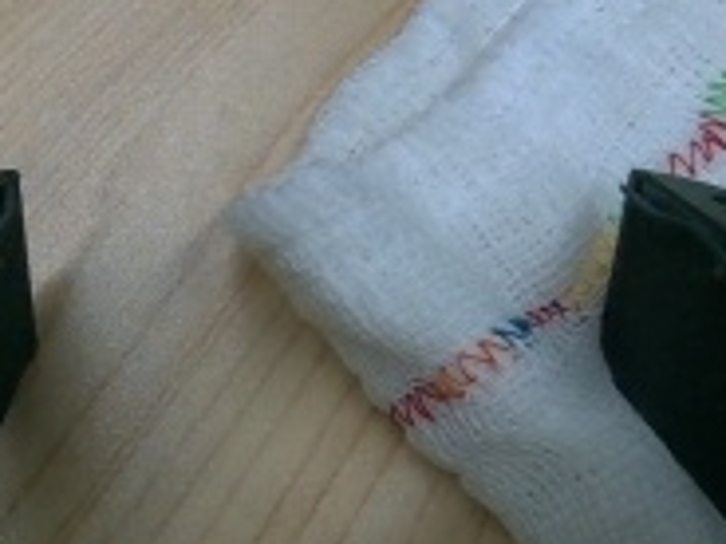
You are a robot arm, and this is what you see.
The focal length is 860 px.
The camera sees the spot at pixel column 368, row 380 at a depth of 10.2 cm.
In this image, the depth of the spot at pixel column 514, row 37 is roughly 10.5 cm.
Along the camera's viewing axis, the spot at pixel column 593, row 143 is 10.0 cm out.
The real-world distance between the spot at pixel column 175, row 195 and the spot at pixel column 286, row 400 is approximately 3.0 cm.
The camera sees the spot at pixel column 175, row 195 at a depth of 11.0 cm.
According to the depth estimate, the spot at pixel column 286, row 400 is 10.2 cm from the camera.
